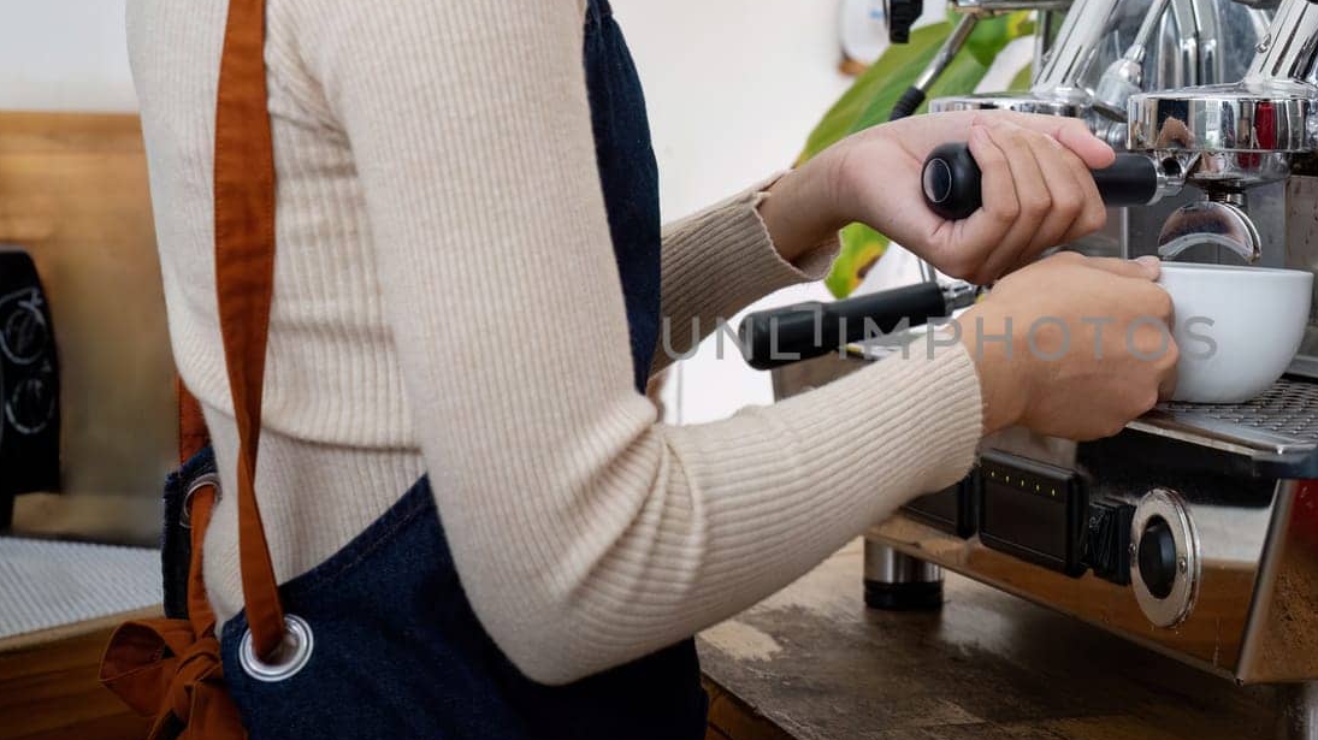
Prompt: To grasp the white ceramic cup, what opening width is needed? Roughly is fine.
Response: 0.1 m

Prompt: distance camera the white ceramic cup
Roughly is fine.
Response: 1.4 m

